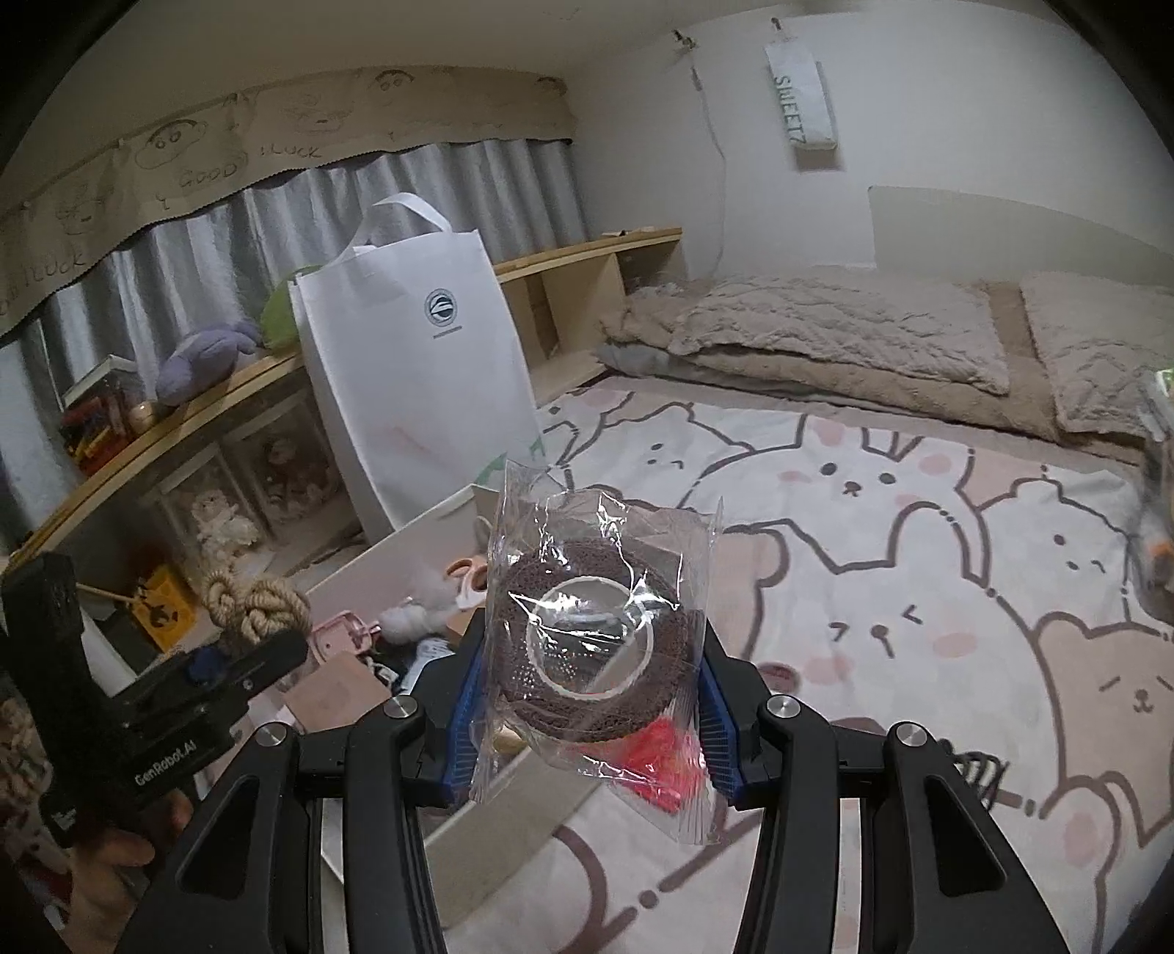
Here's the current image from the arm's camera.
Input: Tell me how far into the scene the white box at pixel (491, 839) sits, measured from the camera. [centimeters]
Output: Its depth is about 19.9 cm.
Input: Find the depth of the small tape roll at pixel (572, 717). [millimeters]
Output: Close to 82 mm.
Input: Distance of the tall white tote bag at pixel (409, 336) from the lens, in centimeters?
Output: I'd estimate 43.8 cm.
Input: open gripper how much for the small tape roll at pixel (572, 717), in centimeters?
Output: Best guess: 4.2 cm.
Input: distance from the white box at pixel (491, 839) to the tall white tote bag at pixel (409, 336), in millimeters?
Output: About 462 mm apart.
